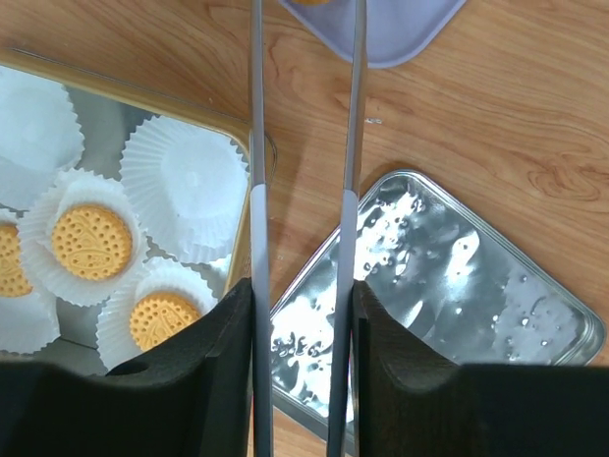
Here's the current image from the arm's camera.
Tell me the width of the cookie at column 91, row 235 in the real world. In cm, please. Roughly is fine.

5 cm.

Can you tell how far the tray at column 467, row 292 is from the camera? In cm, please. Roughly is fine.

28 cm.

